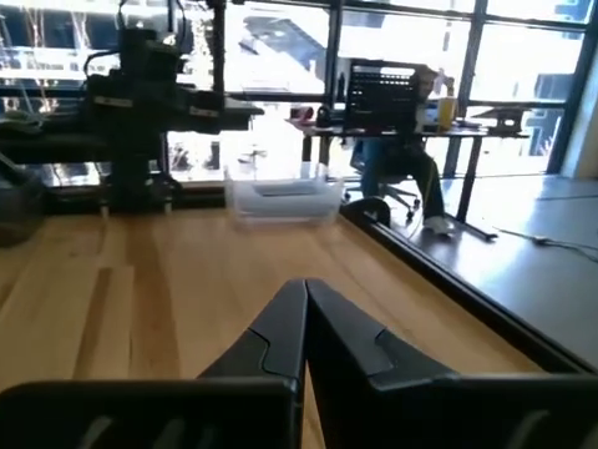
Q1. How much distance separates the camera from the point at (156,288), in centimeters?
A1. Roughly 46.4 cm

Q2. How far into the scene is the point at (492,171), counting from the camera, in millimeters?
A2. Roughly 4735 mm

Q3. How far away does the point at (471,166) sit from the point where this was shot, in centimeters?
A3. Roughly 331.0 cm

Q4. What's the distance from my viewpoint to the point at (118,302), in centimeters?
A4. Roughly 42.9 cm

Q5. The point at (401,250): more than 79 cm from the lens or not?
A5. No

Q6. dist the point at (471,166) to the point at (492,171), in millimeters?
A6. Roughly 1652 mm

